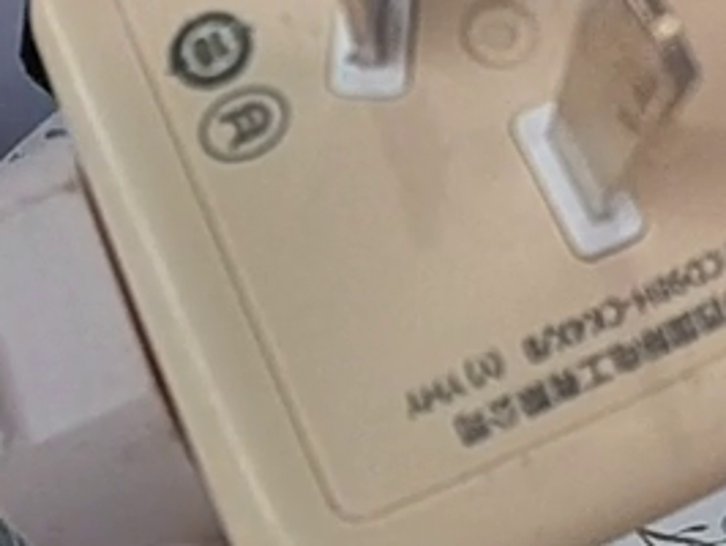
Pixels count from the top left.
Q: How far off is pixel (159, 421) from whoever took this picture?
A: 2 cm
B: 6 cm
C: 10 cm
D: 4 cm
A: B
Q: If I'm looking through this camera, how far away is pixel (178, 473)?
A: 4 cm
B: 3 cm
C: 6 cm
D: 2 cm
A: C
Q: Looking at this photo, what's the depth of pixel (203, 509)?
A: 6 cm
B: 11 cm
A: A
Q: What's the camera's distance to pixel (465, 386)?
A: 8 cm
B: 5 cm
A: B
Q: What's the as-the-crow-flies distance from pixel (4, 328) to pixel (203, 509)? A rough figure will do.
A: 2 cm
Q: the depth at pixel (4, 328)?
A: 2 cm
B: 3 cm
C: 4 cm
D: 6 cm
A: D
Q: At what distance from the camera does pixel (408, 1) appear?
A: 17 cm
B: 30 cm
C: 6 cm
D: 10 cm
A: C
